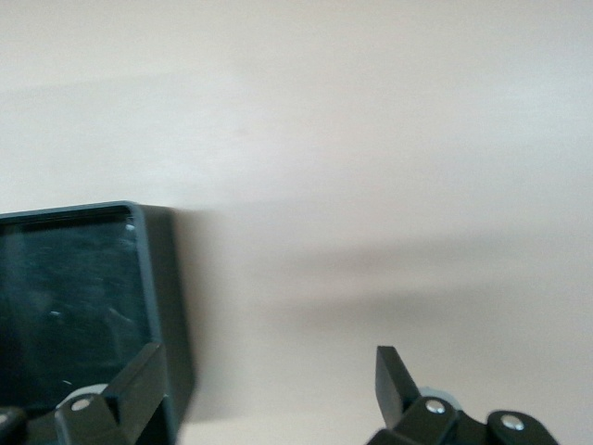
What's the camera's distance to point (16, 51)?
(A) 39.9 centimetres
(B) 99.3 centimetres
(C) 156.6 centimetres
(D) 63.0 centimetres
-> A
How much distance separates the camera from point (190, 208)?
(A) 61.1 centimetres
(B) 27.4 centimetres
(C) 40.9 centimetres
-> C
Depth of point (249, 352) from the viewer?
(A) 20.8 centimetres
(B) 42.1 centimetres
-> B
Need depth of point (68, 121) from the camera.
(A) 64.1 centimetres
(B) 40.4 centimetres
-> B
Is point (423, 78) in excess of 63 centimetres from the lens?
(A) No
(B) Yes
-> A
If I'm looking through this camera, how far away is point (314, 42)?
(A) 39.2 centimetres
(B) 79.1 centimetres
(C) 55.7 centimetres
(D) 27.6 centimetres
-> A
